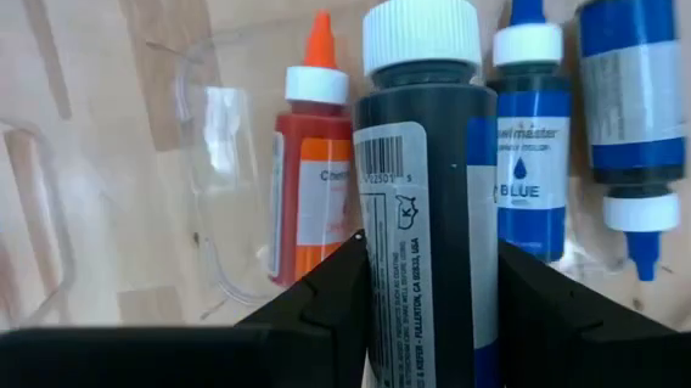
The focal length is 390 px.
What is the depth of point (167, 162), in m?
0.219
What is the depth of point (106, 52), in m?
0.217
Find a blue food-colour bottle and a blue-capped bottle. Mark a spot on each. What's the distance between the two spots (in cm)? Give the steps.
Blue food-colour bottle: pixel (426, 138), depth ≈ 7.8 cm
Blue-capped bottle: pixel (628, 45), depth ≈ 15.2 cm
Gap in the image plane ≈ 9.6 cm
Depth gap = 15.2 − 7.8 = 7.4 cm
Straight-line distance = √(gap in the image plane² + depth gap²) = √(9.6² + 7.4²) = 12.1 cm
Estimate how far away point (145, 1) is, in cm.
21.1
